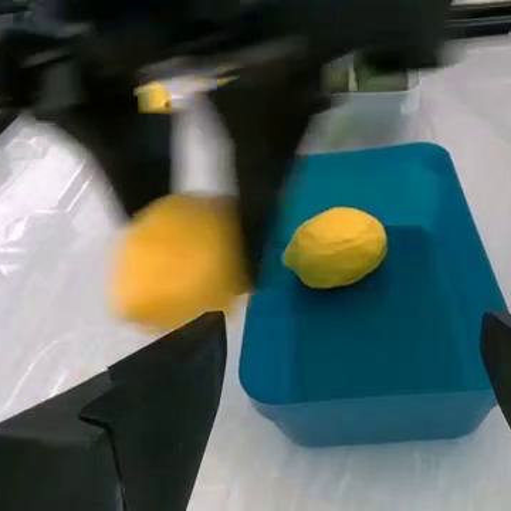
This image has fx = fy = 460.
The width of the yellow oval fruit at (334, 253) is 6 centimetres.
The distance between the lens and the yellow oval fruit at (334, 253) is 29 centimetres.
